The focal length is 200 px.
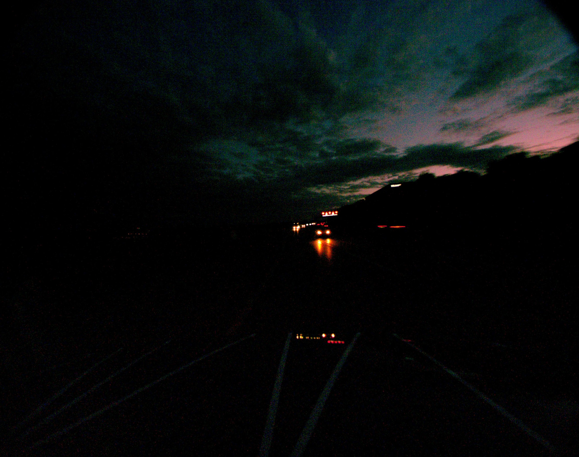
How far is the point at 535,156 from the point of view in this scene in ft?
105

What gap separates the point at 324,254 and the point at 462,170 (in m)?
54.0

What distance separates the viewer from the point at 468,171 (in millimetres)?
46821

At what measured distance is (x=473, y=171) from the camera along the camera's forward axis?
45.4 meters

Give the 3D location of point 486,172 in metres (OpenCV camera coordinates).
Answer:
(38.28, -11.34, 39.76)

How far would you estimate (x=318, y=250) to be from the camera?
14.6m

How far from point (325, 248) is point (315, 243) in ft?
14.0

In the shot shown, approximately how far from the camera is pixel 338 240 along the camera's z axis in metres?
23.2

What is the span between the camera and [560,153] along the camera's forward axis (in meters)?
27.7

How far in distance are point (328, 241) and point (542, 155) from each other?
3838 centimetres

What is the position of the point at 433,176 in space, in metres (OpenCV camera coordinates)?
(39.63, -14.95, 56.37)

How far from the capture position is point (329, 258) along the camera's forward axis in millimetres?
10595

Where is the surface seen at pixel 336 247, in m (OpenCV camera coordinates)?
(3.53, 1.31, 15.61)

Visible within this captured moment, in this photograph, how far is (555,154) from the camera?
104ft

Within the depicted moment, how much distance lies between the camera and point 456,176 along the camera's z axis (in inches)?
1886
